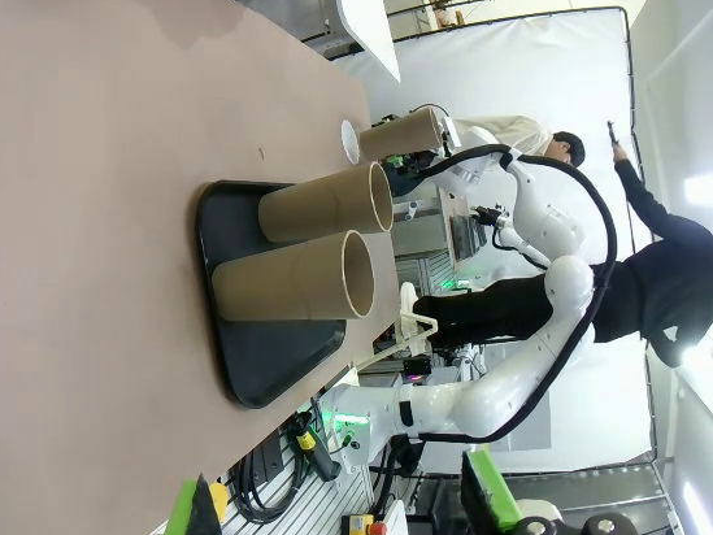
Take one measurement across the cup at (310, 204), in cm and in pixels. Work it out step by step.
True size: about 16.1 cm
Endpoints: (259, 210), (389, 196)
Size in pixels = sqrt((389 - 259)^2 + (210 - 196)^2) = 131 px
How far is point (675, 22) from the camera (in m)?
2.174
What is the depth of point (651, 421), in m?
2.881
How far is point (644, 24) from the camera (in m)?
2.595
